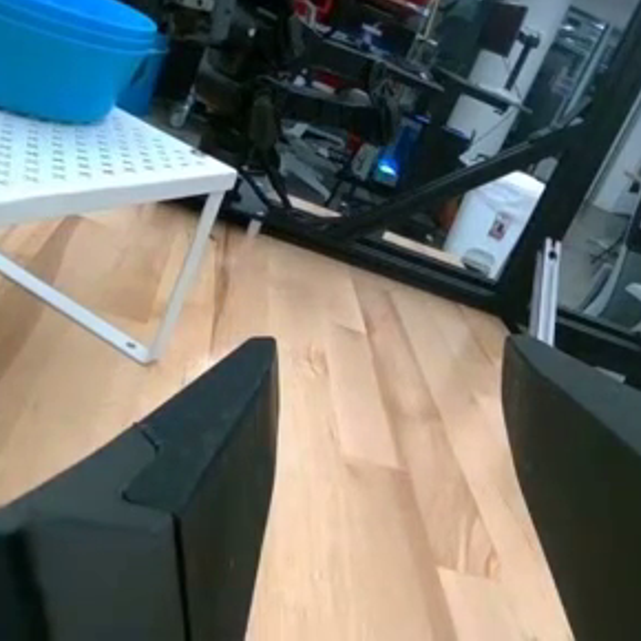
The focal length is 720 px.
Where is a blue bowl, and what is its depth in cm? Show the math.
Pixel: (56, 78)
Edge pixels: (7, 110), (32, 27)
Span in the image = √((32 − 7)² + (110 − 27)²) = 87 px
Actual span ≈ 4.2 cm
Distance = focal length × actual span ÷ span in the image = 720 × 4.2 ÷ 87 = 34.8 cm
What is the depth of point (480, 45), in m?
3.756
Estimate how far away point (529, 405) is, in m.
0.094
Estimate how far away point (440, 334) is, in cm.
71.1
